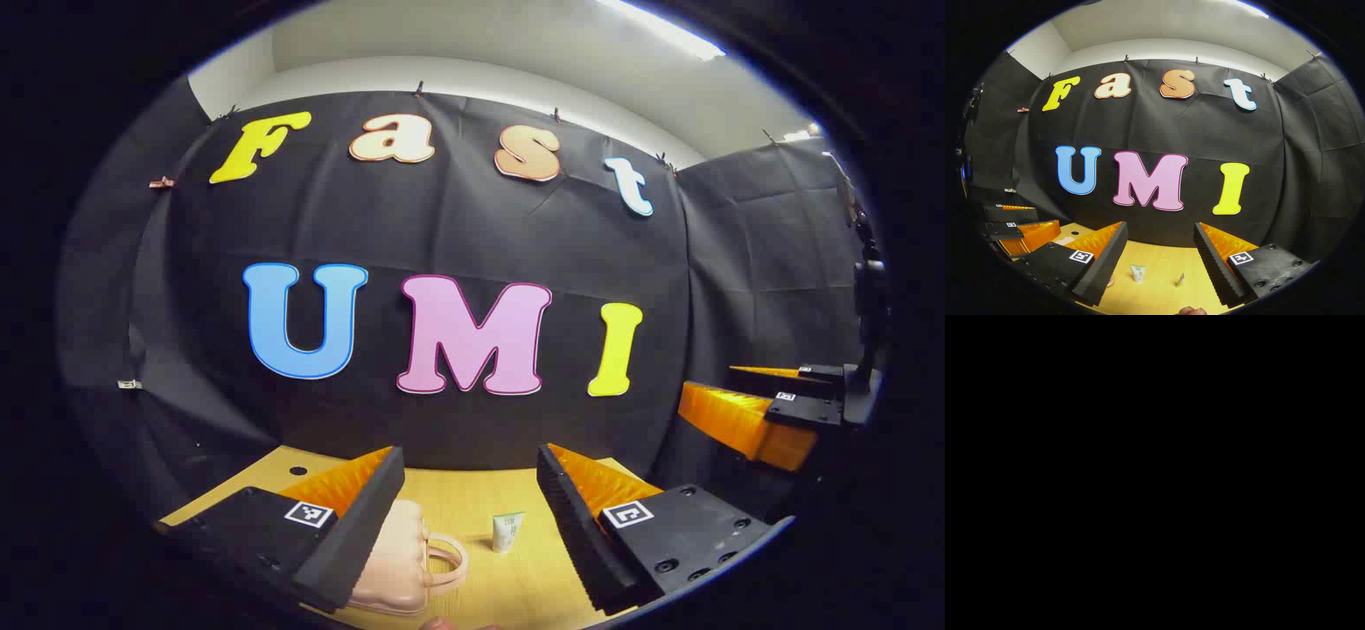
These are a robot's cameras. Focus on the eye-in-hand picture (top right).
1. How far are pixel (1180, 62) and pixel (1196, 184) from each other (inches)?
35.4
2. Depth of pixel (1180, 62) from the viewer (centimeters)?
74.1
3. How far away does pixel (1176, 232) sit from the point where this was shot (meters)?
0.631
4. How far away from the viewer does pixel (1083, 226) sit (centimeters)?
77.0
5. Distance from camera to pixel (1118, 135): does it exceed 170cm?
no
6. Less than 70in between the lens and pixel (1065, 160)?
yes
